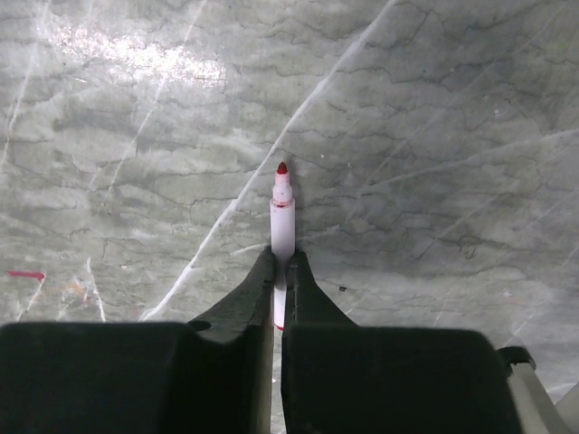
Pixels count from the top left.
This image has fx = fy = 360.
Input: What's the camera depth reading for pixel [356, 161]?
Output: 12.3 centimeters
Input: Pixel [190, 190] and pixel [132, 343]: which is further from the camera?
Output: pixel [190, 190]
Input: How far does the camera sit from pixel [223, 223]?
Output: 14.1 centimeters
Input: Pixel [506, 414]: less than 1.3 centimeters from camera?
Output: no
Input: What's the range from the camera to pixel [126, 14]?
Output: 9.8 centimeters
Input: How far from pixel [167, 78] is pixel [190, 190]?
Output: 4.0 centimeters
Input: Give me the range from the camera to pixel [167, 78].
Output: 10.8 centimeters
